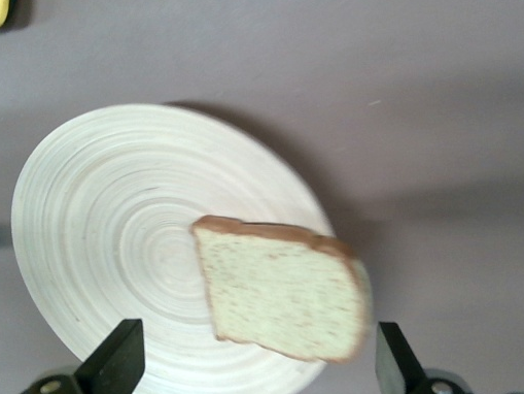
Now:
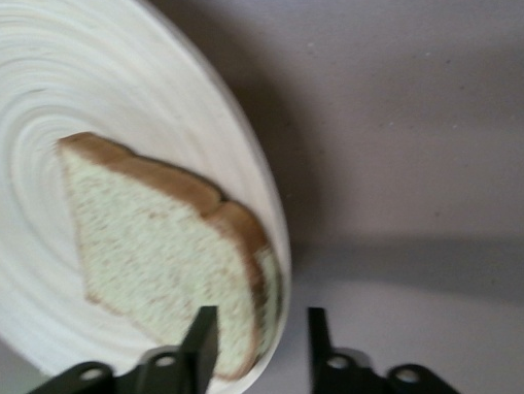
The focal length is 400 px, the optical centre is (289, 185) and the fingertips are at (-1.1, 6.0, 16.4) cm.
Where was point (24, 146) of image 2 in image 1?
[131, 227]
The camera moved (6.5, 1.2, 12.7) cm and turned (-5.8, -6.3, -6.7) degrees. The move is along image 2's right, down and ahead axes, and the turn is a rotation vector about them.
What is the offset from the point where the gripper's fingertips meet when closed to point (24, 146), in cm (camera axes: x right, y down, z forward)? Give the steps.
In image 1: (131, 227)
Lens distortion: small
Corrected for the turn = (131, 227) rotated by (5.8, 6.3, 6.7) degrees = (179, 170)
Disparity in x = 179 - 24 = 155 px
Pixels from centre = 179 - 289 = -110 px
Depth = (focal length · move right - pixels from centre · move ahead) / disparity = (400 · 6.5 - (-110) · 12.7) / 155 = (2600 - (-1397)) / 155 = 3997 / 155 = 25.8 cm
Right of the camera ≈ -17.4 cm
Down from the camera ≈ -2.5 cm
Offset = (right, down, depth) - fingertips = (-17.4, -2.5, 25.8) - (-1.1, 6.0, 16.4) = (-16.3, -8.5, 9.4) cm
Is that point where the fingertips would close? no
